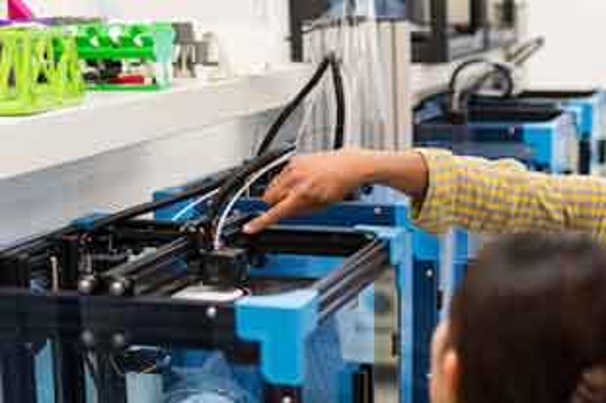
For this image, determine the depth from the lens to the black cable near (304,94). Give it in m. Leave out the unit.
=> 3.06
